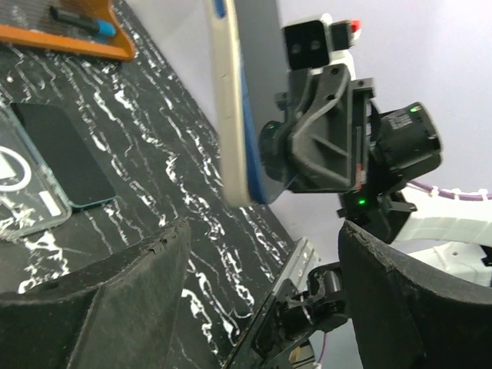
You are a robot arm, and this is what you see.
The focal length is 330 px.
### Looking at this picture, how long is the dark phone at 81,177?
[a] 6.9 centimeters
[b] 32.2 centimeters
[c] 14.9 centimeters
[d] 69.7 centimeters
c

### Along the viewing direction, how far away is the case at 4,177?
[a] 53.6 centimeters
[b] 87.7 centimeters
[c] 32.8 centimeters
c

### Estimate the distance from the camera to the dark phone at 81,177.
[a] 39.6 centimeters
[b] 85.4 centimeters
a

